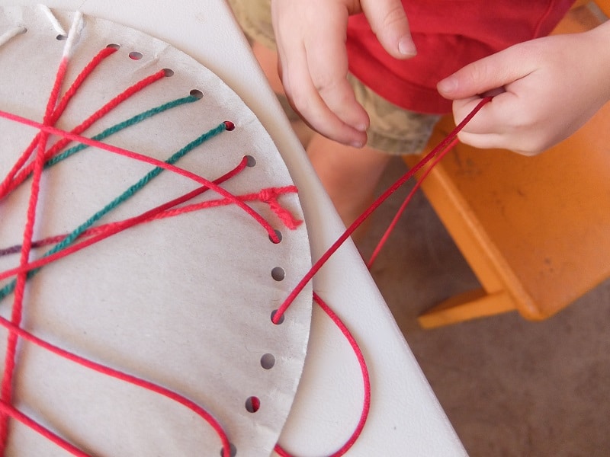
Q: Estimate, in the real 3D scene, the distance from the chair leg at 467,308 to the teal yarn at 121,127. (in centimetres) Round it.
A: 42 cm
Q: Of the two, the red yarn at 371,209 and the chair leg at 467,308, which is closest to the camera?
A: The red yarn
